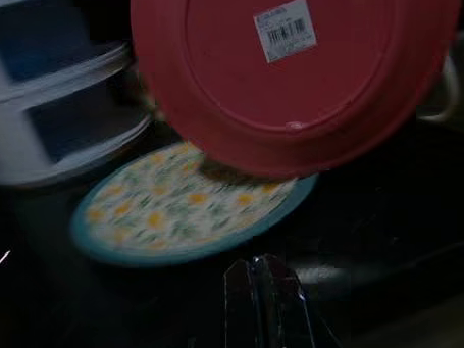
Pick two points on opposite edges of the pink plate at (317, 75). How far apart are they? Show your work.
Physical size ≈ 21.5 cm
Edge pixels: (143, 75), (436, 75)
Size in the image = 436 − 143 = 293 px
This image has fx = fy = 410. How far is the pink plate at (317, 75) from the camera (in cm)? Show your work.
Distance = focal length × physical size / size in the image = 410 × 21.5 / 293 = 30.1 cm
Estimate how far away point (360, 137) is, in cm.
30.6
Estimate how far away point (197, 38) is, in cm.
29.6
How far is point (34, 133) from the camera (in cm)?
47.6
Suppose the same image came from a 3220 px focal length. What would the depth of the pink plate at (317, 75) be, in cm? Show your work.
Distance = focal length × physical size / size in the image = 3220 × 21.5 / 293 = 236.3 cm
